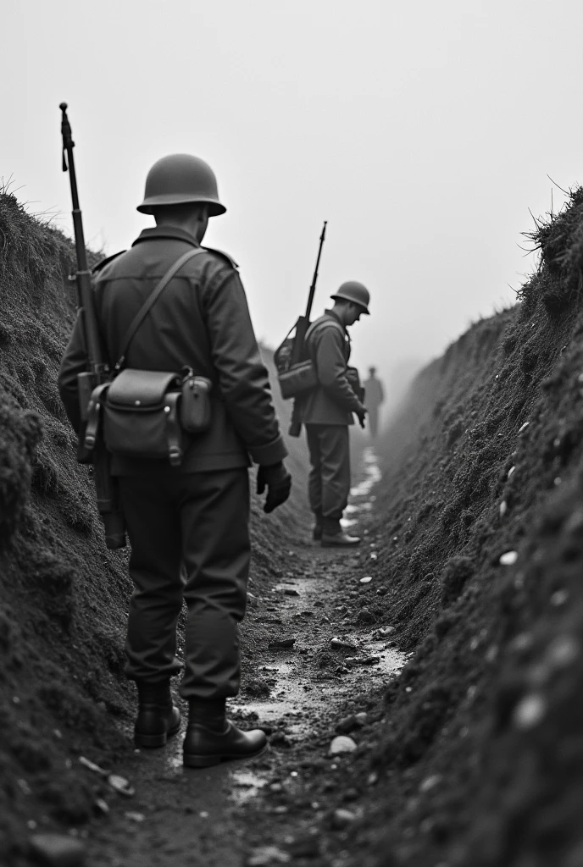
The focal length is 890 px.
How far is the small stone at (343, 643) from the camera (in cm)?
597.3
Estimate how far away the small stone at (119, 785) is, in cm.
358.6
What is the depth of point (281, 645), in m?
6.102
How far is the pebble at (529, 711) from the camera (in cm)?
202.5
